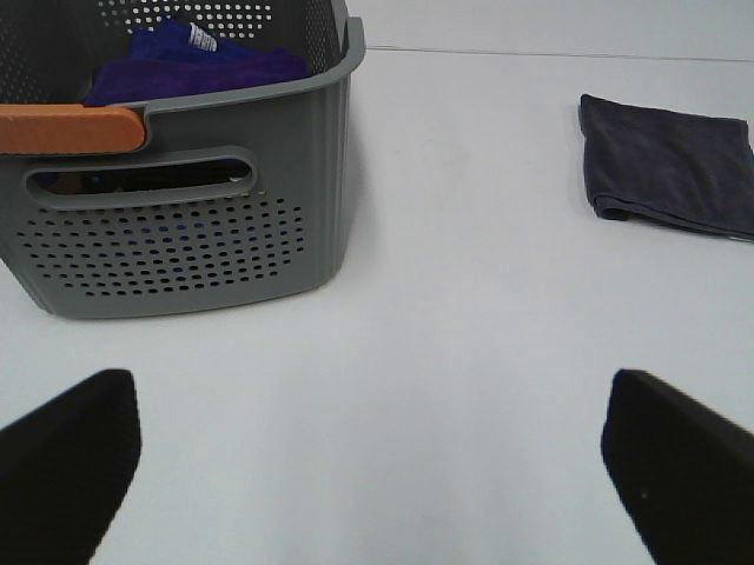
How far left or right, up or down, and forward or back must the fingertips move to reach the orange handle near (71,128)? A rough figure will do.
12cm left, 4cm up, 15cm forward
